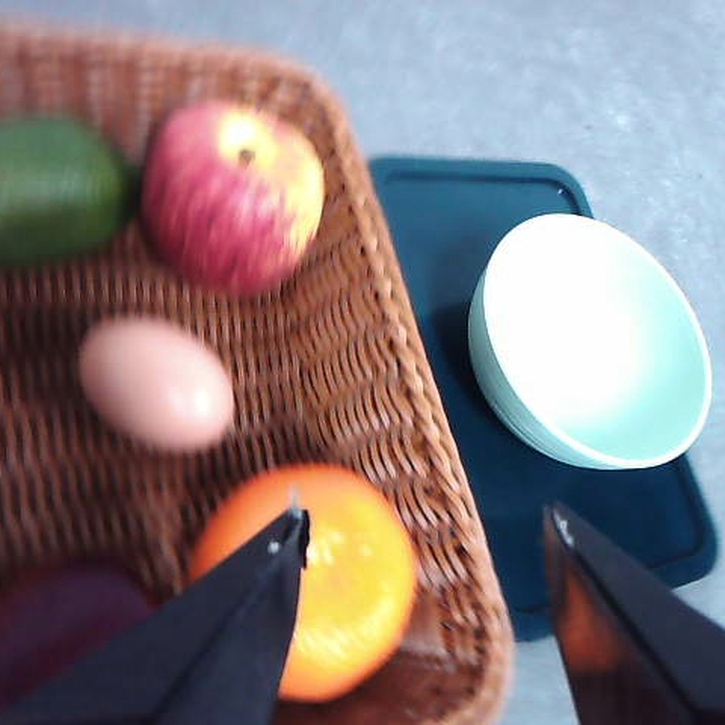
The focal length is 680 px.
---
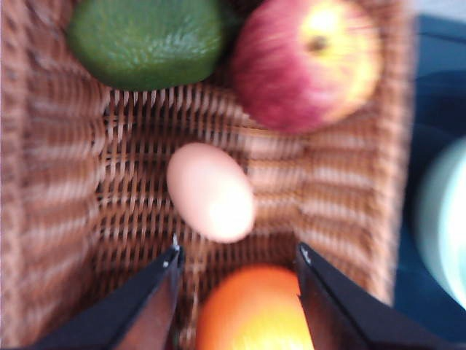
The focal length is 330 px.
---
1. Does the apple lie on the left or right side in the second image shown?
Right.
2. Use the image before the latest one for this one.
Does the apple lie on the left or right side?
Left.
